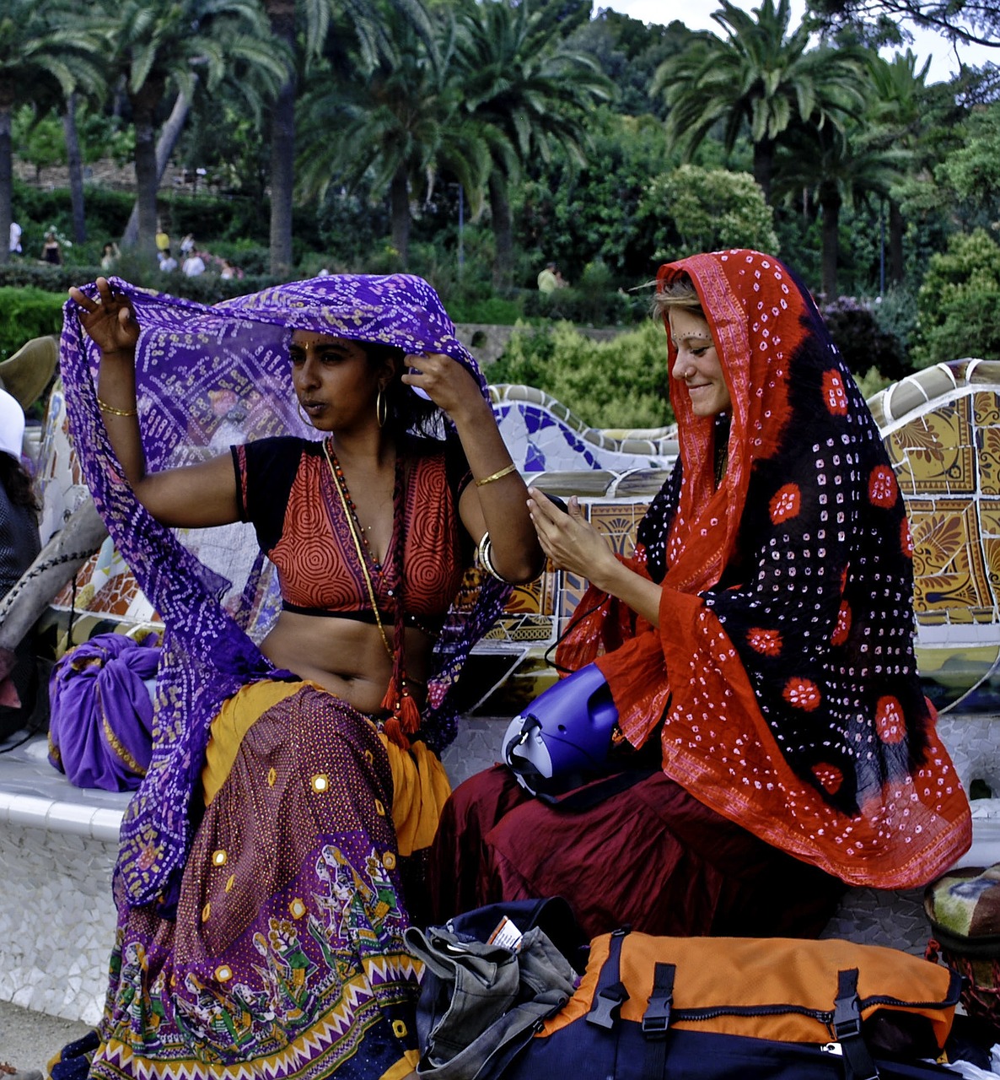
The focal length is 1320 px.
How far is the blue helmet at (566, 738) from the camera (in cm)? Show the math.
Edges: (507, 766), (610, 692)
Real size ~ 27.3 cm
Apparent size = sqrt((610 - 507)**2 + (766 - 692)**2) = 127 px
Distance from the camera = focal length * real size / apparent size = 1320 * 27.3 / 127 = 283.7 cm
